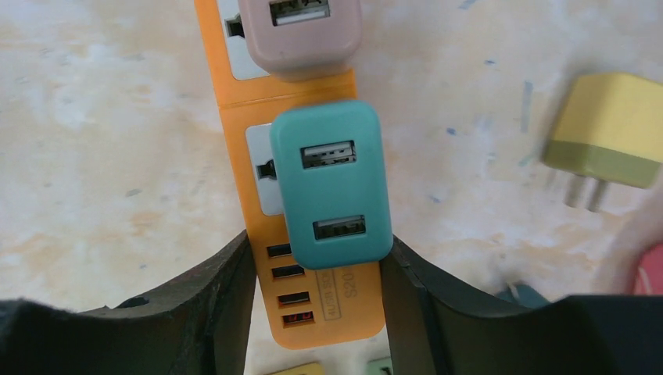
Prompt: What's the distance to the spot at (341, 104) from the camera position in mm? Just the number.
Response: 75

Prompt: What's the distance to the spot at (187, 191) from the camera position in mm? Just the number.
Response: 153

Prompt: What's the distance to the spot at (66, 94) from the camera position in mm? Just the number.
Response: 137

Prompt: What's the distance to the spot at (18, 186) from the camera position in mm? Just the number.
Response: 144

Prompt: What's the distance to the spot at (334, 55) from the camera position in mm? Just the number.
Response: 72

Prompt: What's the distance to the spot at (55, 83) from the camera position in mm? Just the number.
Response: 135

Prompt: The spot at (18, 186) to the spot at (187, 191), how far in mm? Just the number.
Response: 70

